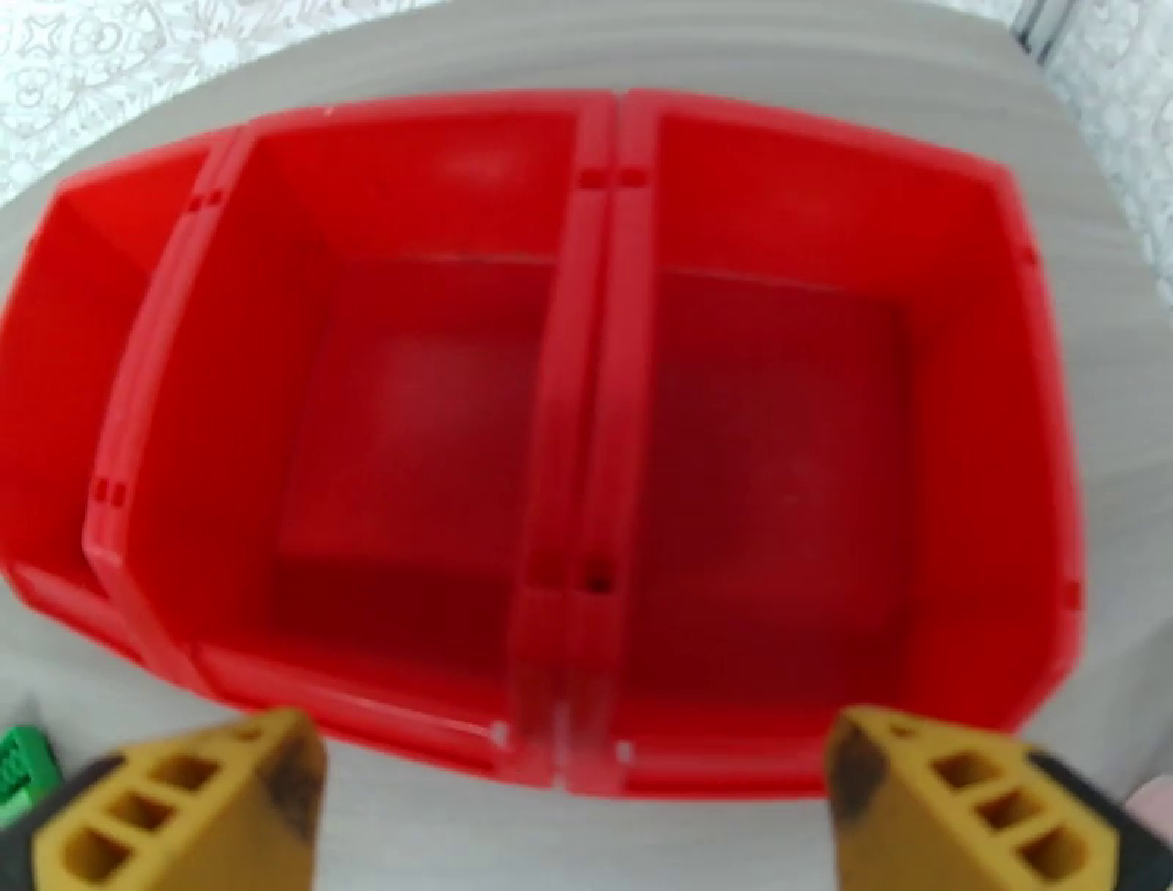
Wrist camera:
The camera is 7.5 in above the table.
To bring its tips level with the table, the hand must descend 3.6 in.
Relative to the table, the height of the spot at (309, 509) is 0.0 in.
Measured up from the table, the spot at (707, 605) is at 0.0 in.
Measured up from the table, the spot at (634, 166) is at 3.2 in.
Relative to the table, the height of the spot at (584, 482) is 3.1 in.
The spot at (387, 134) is 2.9 in above the table.
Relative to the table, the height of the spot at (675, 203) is 1.7 in.
